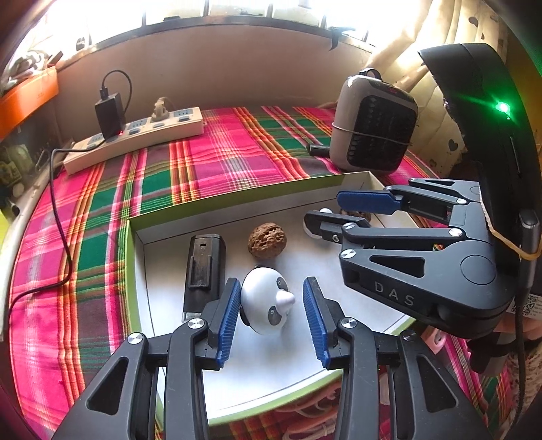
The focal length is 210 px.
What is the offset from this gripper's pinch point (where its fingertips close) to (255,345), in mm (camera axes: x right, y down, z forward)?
(-10, 43, -6)

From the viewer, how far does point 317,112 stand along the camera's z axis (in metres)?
0.42

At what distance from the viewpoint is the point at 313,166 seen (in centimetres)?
26.3

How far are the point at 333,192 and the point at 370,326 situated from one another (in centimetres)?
13.7

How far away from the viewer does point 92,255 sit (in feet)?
0.48

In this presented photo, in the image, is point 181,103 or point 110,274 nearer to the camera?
point 110,274

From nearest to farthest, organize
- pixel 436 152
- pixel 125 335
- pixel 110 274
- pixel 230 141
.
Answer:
pixel 125 335 < pixel 110 274 < pixel 230 141 < pixel 436 152

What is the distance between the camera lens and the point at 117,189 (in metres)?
0.20

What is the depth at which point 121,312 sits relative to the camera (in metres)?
0.12

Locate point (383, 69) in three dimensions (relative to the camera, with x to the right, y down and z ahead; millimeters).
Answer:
(290, -412, 359)

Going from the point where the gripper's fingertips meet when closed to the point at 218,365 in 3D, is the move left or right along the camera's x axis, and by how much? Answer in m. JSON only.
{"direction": "left", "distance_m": 0.019}

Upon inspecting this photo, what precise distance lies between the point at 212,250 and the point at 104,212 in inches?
6.00

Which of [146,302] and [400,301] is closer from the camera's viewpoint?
[400,301]

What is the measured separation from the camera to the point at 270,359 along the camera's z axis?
120 millimetres

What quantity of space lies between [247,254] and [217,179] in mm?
100

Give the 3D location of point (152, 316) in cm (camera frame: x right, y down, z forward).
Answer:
(-8.6, 6.2, 12.4)

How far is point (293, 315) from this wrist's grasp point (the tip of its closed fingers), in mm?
33

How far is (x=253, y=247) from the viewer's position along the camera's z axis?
15.4 cm

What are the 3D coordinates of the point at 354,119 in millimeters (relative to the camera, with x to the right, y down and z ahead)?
(96, -127, 202)

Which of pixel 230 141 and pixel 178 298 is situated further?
pixel 230 141

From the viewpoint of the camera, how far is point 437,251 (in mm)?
67

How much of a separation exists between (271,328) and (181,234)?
0.356 feet

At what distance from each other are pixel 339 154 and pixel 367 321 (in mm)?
196

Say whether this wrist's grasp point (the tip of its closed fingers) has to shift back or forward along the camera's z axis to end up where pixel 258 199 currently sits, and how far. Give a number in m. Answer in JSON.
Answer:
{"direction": "forward", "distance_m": 0.046}

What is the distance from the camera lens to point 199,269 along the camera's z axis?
13.2cm

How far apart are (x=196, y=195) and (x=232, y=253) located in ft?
0.26

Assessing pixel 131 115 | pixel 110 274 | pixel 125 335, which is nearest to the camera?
pixel 125 335
